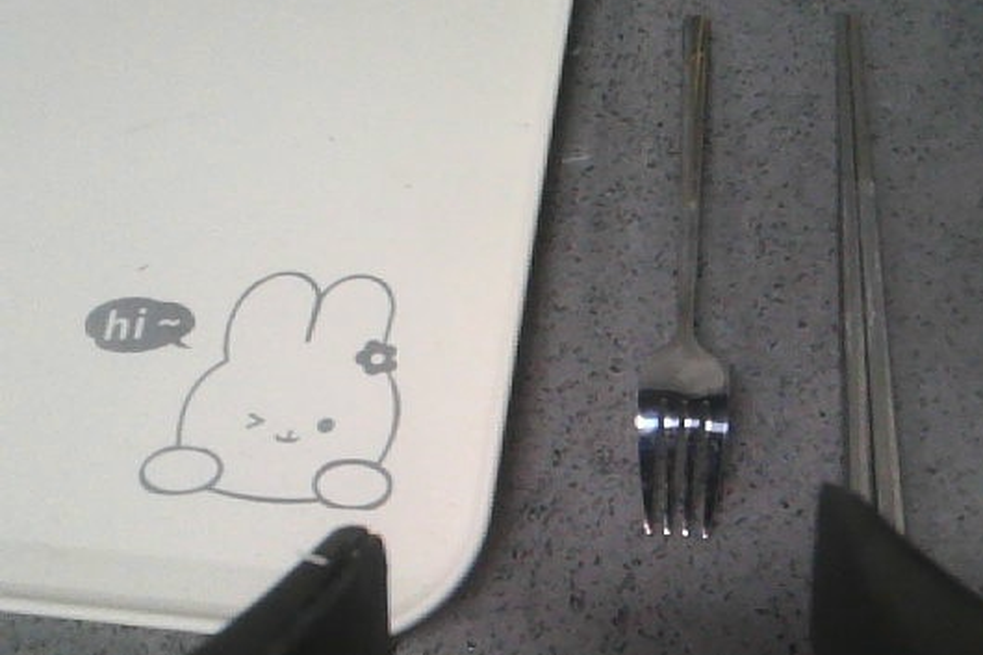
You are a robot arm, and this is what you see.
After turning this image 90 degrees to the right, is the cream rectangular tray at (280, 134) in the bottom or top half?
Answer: top
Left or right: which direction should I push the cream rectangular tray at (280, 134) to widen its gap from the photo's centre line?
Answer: left
